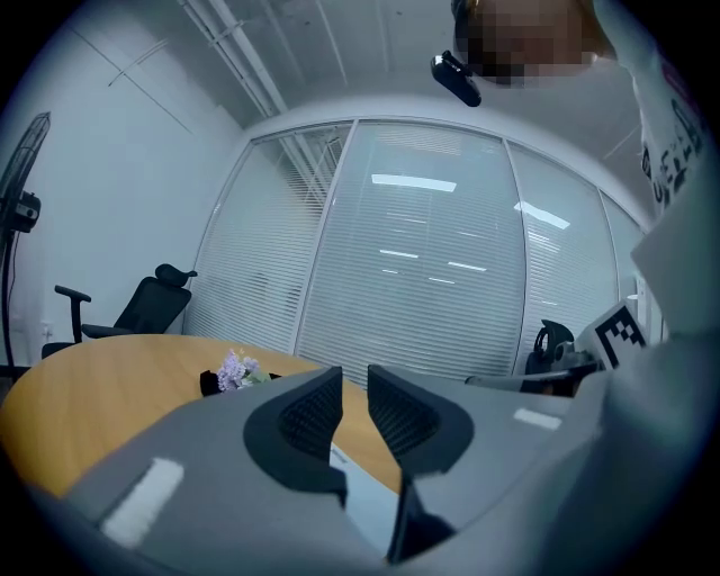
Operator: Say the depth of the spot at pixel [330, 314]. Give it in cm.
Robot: 80.8 cm
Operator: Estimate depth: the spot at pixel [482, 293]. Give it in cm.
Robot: 68.1 cm
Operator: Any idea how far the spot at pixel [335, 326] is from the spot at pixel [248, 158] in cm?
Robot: 167.4 cm
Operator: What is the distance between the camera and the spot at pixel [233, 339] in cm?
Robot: 88.9 cm
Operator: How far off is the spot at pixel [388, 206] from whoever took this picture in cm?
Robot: 83.6 cm
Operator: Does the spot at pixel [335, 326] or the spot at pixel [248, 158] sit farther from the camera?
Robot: The spot at pixel [248, 158]
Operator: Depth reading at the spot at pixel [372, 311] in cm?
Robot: 77.1 cm
